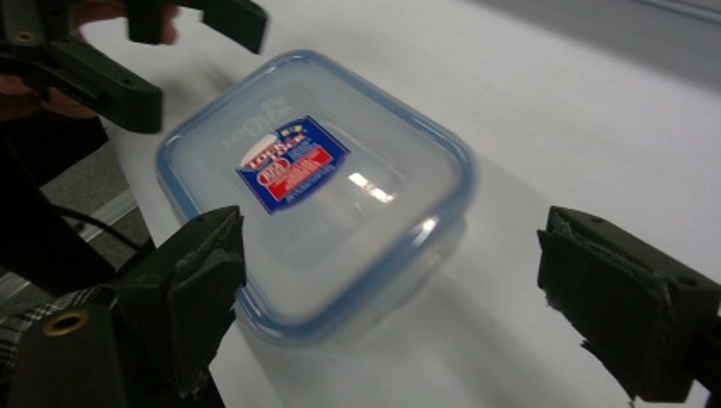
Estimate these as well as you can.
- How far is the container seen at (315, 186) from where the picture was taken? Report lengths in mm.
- 132 millimetres.
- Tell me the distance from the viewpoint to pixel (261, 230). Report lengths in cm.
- 12.8 centimetres.
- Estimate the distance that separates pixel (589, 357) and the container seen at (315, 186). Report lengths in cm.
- 11.5 centimetres.
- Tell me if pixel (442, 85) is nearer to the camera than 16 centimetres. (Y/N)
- N.
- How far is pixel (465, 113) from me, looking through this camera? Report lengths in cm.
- 20.1 centimetres.
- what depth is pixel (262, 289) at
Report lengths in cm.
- 11.9 centimetres.
